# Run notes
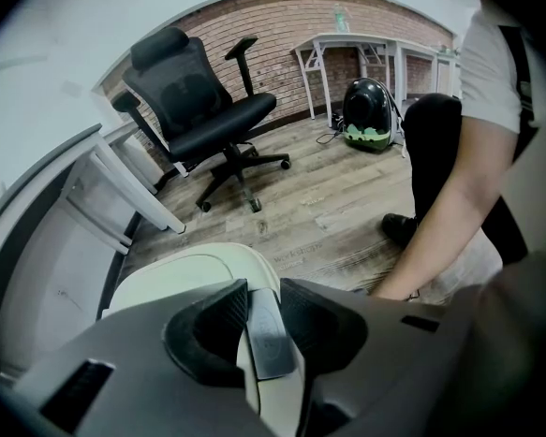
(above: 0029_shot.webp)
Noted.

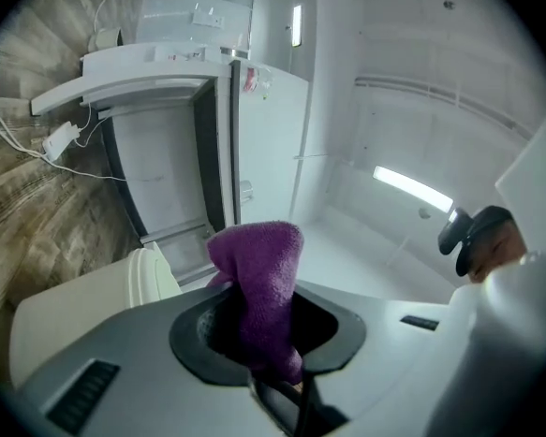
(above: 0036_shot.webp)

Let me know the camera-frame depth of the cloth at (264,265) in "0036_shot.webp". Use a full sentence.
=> Relative to the camera, the cloth at (264,265) in "0036_shot.webp" sits at a depth of 8.3 centimeters.
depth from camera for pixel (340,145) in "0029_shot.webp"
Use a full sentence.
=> The picture puts pixel (340,145) in "0029_shot.webp" at a depth of 88.5 centimeters.
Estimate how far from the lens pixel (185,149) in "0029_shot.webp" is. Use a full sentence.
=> Pixel (185,149) in "0029_shot.webp" appears at a camera distance of 40.7 centimeters.
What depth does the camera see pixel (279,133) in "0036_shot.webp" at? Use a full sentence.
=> From where the picture was taken, pixel (279,133) in "0036_shot.webp" is about 149.7 centimeters away.
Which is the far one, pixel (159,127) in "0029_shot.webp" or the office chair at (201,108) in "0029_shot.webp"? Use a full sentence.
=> Of the pair pixel (159,127) in "0029_shot.webp" and the office chair at (201,108) in "0029_shot.webp", the one farther out is pixel (159,127) in "0029_shot.webp".
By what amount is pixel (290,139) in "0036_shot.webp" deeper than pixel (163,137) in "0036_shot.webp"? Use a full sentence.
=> Measured from the camera, pixel (290,139) in "0036_shot.webp" sits behind pixel (163,137) in "0036_shot.webp" by 84.0 centimeters.
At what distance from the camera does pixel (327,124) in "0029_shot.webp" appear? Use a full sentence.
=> Pixel (327,124) in "0029_shot.webp" appears at a camera distance of 114.0 centimeters.
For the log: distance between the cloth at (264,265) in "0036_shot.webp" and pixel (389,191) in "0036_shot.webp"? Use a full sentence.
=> Measured point to point, the cloth at (264,265) in "0036_shot.webp" and pixel (389,191) in "0036_shot.webp" are 284.4 centimeters apart.
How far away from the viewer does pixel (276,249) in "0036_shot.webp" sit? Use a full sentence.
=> From where the picture was taken, pixel (276,249) in "0036_shot.webp" is about 8.8 centimeters away.
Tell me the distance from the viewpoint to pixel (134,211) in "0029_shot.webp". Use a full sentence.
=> The camera's distance to pixel (134,211) in "0029_shot.webp" comes out to 106.9 centimeters.
